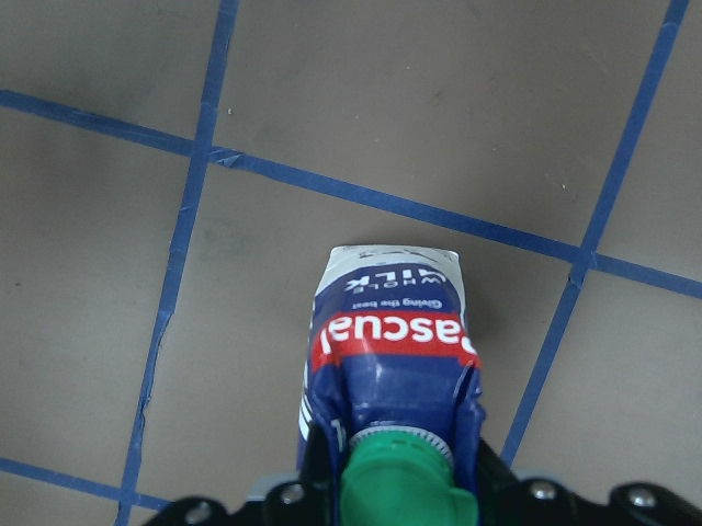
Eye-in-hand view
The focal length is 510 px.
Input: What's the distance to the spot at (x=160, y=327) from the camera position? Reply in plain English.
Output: Somewhere near 31.5 centimeters.
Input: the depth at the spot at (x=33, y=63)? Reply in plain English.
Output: I'd say 28.1 centimeters.
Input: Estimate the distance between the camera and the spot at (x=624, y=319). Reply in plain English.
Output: 30.9 centimeters from the camera.
